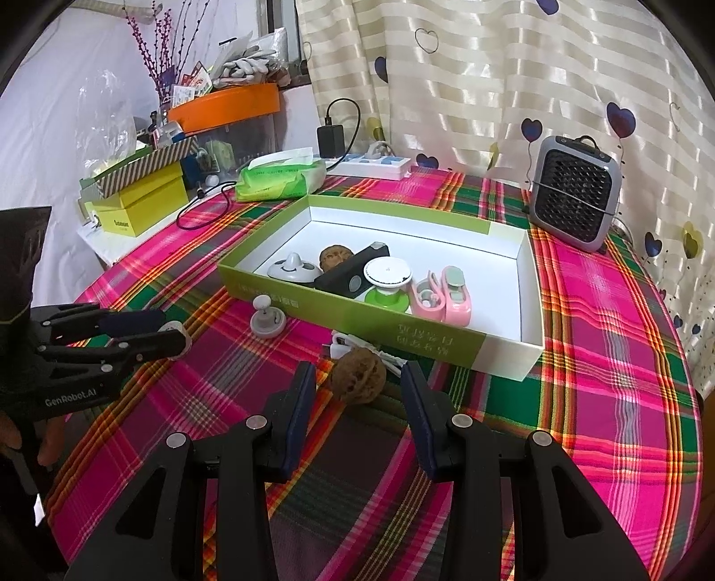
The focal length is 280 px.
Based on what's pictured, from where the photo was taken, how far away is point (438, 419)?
0.079m

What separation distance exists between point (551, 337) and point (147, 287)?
0.405 meters

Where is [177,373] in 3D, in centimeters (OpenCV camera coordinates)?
(-13.2, 5.4, 16.7)

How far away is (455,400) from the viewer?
0.146m

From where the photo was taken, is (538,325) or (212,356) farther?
(212,356)

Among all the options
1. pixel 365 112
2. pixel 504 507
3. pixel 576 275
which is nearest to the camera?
pixel 504 507

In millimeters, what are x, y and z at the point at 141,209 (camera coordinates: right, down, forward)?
(-392, -166, 370)

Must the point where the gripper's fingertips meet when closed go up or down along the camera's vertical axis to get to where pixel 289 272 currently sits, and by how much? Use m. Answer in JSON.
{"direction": "up", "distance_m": 0.058}

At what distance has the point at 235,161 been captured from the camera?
1.702ft

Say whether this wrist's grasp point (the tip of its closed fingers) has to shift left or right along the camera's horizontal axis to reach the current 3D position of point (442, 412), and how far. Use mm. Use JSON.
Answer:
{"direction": "right", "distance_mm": 28}

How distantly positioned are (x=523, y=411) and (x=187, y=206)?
22.72 inches

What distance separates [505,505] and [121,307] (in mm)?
383

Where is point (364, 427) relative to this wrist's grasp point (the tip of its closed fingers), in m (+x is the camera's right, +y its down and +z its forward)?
(0.004, 0.033, 0.010)

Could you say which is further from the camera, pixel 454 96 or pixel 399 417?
pixel 454 96

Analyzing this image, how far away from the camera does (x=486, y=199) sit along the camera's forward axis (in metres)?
0.367

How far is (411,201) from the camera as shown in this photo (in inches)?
14.09

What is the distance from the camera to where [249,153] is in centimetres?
54.2

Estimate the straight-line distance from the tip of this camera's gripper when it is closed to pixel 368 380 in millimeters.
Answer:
9

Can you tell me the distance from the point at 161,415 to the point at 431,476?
0.173 metres

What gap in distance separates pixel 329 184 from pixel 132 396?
413 millimetres

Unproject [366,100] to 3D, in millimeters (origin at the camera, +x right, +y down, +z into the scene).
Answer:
(21, -390, 436)

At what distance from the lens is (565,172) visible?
9.11 inches

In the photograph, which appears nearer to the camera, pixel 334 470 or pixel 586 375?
pixel 334 470

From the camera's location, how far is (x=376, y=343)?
7.11 inches

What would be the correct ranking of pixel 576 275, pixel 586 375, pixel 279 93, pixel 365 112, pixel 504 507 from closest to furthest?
pixel 504 507
pixel 586 375
pixel 576 275
pixel 365 112
pixel 279 93

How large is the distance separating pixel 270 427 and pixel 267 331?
11.2cm

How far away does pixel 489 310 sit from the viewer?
19.7cm
